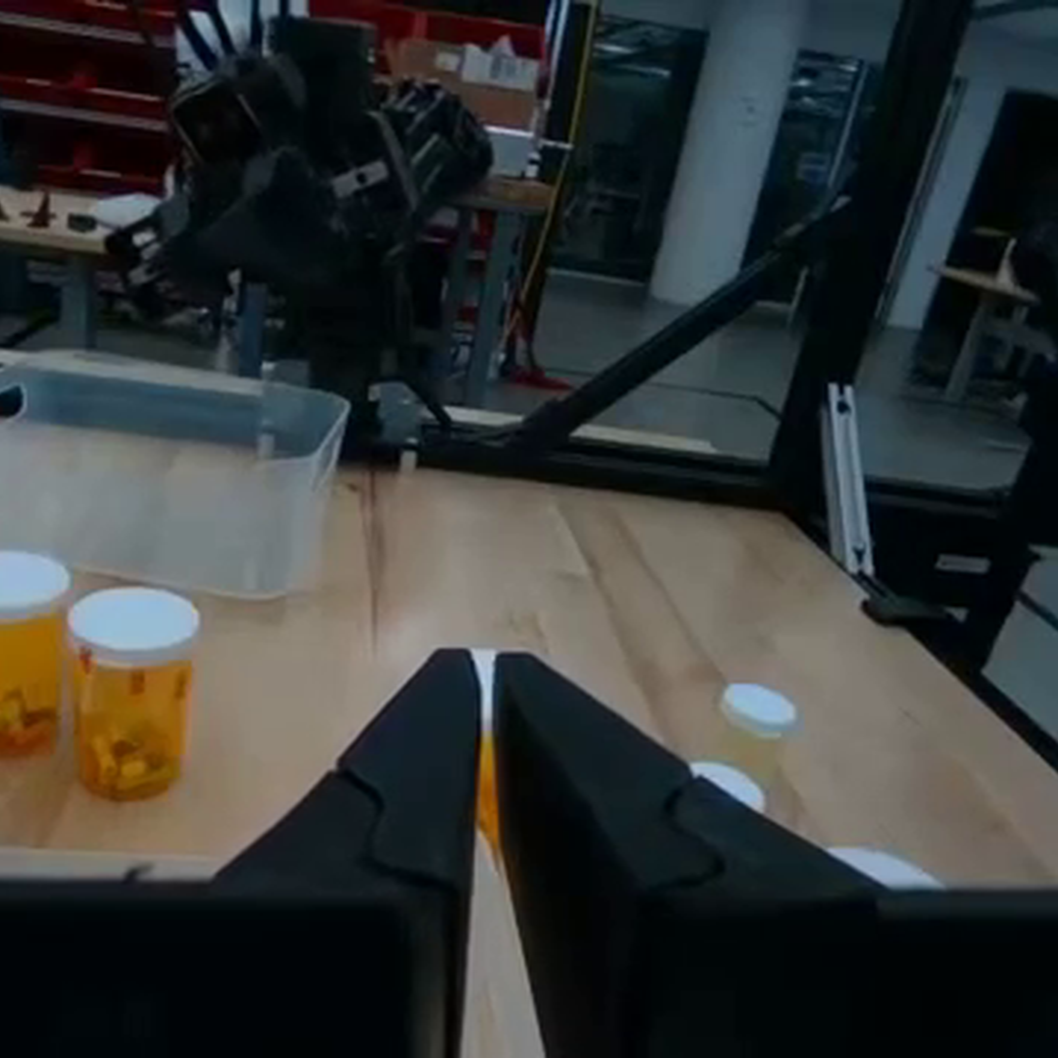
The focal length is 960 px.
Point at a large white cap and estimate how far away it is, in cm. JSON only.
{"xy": [761, 711], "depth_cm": 35.9}
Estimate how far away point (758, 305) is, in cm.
74.7
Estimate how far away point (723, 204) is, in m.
4.728
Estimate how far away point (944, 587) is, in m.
0.816
